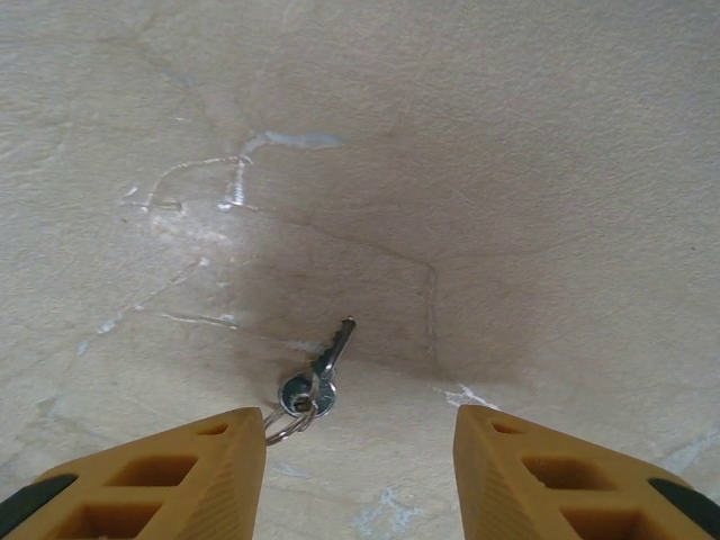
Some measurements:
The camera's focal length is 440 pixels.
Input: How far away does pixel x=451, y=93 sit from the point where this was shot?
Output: 0.084 metres
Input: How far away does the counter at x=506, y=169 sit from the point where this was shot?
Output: 0.088 metres
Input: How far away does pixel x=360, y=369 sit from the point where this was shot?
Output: 0.106 metres
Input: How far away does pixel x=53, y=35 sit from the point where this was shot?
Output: 0.086 metres
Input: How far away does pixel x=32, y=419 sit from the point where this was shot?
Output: 0.119 metres
